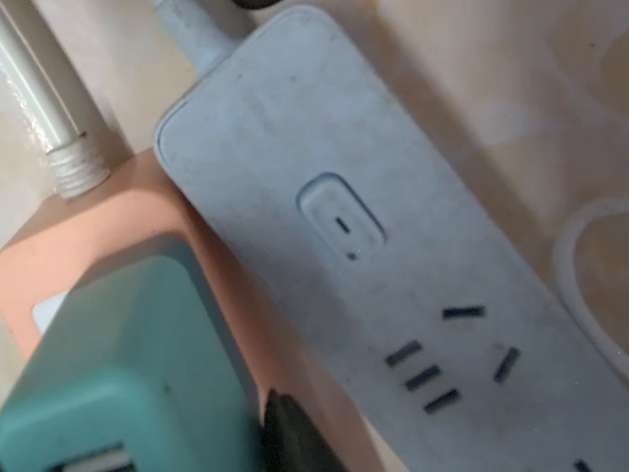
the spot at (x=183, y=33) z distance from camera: 10 centimetres
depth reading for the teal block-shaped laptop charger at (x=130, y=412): 7 centimetres
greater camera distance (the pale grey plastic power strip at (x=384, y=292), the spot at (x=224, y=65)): the pale grey plastic power strip at (x=384, y=292)
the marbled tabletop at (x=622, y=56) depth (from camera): 14 centimetres
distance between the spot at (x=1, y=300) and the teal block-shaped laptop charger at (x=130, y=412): 6 centimetres
